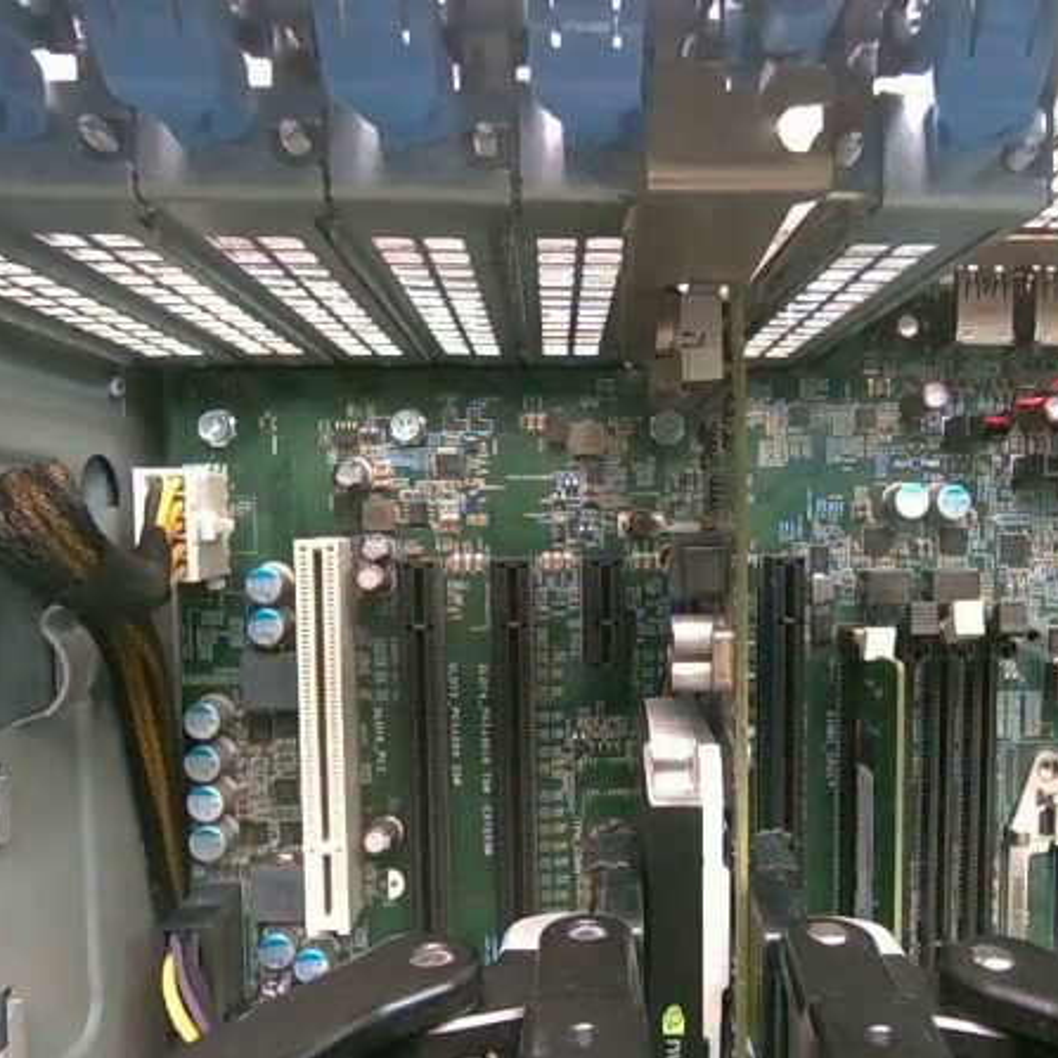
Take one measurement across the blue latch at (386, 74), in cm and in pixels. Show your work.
Real size ≈ 1.3 cm
Opposite edges: (323, 74), (455, 74)
Size in the image = 455 − 323 = 132 px
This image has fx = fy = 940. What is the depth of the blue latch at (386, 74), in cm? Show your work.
Distance from the camera = focal length × real size / size in the image = 940 × 1.3 / 132 = 9.3 cm
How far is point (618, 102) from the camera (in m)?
0.09
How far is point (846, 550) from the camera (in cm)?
21.7
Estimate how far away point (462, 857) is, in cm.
21.4
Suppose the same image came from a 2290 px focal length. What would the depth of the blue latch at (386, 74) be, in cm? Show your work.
Distance from the camera = focal length × real size / size in the image = 2290 × 1.3 / 132 = 22.6 cm
